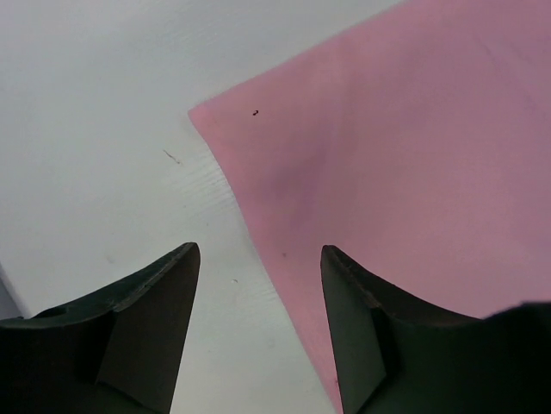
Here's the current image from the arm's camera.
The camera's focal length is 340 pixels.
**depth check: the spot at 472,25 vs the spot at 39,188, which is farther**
the spot at 39,188

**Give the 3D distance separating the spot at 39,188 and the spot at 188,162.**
approx. 0.134m

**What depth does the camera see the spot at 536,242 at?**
approx. 0.258m

